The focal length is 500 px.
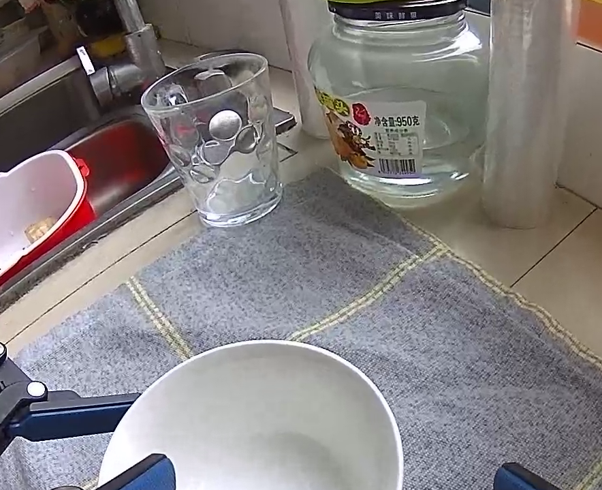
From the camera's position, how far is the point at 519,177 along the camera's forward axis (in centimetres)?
28.0

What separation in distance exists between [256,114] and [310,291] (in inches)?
4.34

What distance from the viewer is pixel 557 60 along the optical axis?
0.750ft

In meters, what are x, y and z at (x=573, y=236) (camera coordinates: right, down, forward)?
(0.169, -0.011, 0.286)

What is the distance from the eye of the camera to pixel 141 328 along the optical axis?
280mm

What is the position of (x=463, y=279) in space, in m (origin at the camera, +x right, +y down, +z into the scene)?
(0.088, 0.017, 0.267)

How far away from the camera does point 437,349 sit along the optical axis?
238 mm

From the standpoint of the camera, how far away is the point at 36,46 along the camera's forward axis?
2.745 ft

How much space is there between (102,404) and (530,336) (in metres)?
0.20

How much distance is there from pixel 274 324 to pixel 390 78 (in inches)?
5.95

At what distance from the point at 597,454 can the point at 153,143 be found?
0.46 metres

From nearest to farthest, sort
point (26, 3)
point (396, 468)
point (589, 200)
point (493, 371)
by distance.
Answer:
point (396, 468), point (493, 371), point (589, 200), point (26, 3)

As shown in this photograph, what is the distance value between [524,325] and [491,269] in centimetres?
4.9

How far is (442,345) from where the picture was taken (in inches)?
9.45

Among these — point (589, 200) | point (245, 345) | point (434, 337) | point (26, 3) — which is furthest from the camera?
point (26, 3)

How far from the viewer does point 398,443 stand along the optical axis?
149 mm

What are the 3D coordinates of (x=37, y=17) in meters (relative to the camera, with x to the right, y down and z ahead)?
(-0.605, -0.555, 0.979)

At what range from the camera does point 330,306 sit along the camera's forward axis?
0.893 ft

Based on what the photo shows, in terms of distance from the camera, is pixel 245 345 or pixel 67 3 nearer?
pixel 245 345

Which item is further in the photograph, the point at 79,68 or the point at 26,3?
the point at 79,68

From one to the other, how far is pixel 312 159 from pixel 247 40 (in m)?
0.27

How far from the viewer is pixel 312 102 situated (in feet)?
1.30
